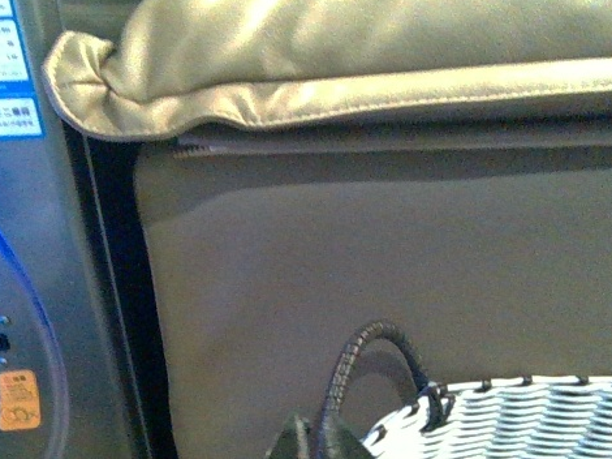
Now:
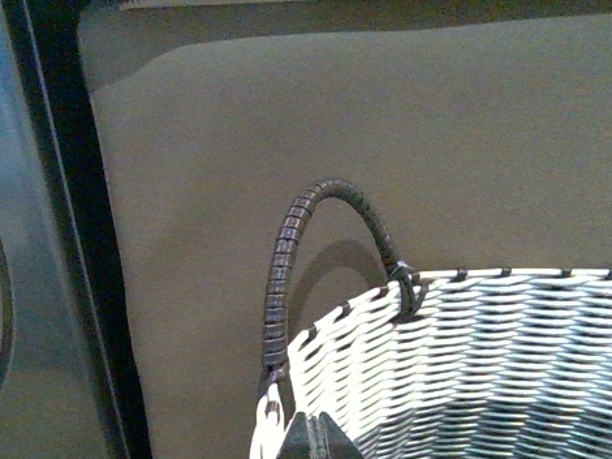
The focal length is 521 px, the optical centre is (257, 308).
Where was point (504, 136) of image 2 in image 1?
[528, 267]
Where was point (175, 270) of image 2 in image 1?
[216, 373]
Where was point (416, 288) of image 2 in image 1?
[443, 401]
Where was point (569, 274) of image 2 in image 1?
[587, 382]
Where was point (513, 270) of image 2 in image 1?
[534, 378]
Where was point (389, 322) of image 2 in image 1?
[419, 432]
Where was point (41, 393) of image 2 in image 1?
out of view
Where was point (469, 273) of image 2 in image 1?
[493, 383]
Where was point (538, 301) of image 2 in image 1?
[556, 405]
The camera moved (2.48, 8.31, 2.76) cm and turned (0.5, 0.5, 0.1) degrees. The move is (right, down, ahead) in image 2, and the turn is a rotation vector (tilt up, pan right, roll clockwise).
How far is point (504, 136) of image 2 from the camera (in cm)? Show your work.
Same point in image 1: (528, 267)
Lens distortion: small
Corrected for the turn = (528, 267) rotated by (-0.5, -0.5, -0.1) degrees = (522, 271)
Shift in y = 271 - 136 = 135 px
Pixels from centre = 271 - 308 = -37 px
Depth = (focal length * move down - pixels from centre * move ahead) / shift = (521 * 8.31 - (-37) * 2.76) / 135 = (4329.51 - (-102.12)) / 135 = 4431.63 / 135 = 32.8 cm
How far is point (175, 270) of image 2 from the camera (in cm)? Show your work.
Same point in image 1: (216, 373)
Lens distortion: small
Corrected for the turn = (216, 373) rotated by (-0.5, -0.5, -0.1) degrees = (211, 378)
Shift in y = 378 - 270 = 108 px
Pixels from centre = 378 - 308 = 70 px
Depth = (focal length * move down - pixels from centre * move ahead) / shift = (521 * 8.31 - 70 * 2.76) / 108 = (4329.51 - 193.2) / 108 = 4136.31 / 108 = 38.3 cm
